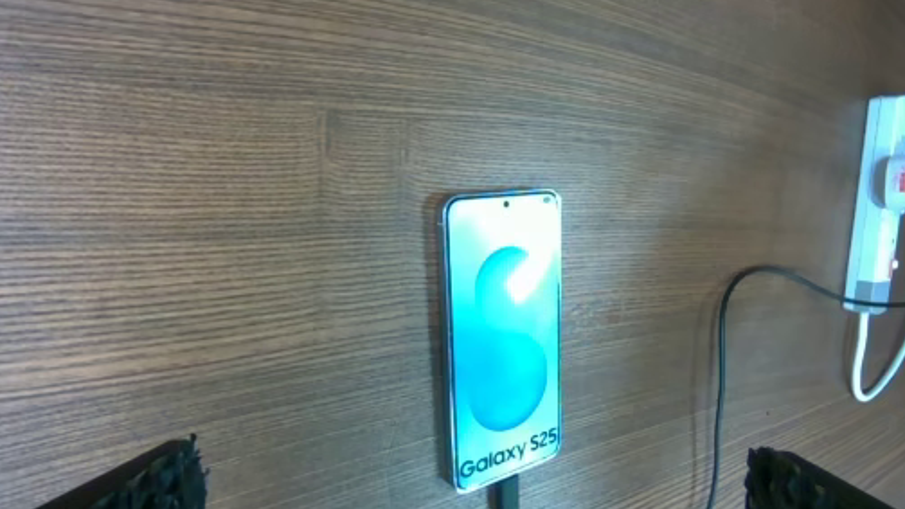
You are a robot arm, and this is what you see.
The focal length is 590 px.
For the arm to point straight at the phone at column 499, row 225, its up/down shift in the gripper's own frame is 3.1 centimetres down.
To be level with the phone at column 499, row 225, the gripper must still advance 18.6 centimetres.
